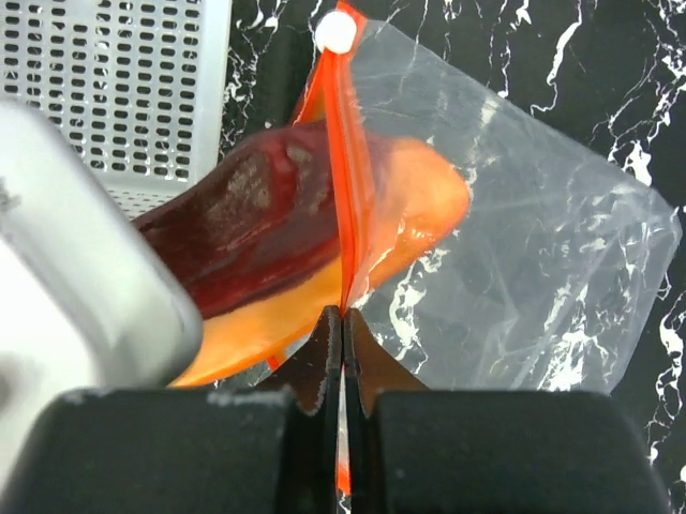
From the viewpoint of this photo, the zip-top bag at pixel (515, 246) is 33 cm away.
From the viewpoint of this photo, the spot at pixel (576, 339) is 34 cm away.
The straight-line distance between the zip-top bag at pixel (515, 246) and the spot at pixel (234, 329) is 24 cm.
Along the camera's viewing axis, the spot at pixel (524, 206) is 32 cm out.
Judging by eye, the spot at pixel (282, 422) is 3 cm from the camera.
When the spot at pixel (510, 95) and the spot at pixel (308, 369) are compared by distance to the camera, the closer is the spot at pixel (308, 369).
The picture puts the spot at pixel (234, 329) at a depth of 17 cm.
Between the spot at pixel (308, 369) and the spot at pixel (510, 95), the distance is 30 cm.
